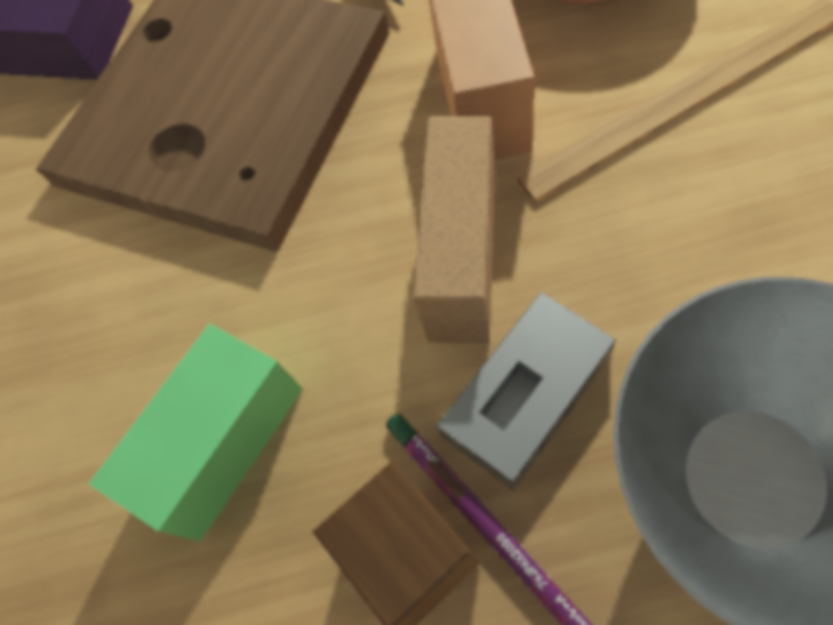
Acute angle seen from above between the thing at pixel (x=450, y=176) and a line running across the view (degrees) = 86
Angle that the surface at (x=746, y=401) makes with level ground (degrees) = 50
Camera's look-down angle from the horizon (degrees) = 65
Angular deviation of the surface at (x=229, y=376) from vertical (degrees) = 90
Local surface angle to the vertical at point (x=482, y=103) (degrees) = 0
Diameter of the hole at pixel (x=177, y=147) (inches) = 1
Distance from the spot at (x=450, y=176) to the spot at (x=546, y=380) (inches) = 3
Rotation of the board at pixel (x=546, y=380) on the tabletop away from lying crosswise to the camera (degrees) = 51
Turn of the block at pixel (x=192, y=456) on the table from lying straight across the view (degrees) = 59
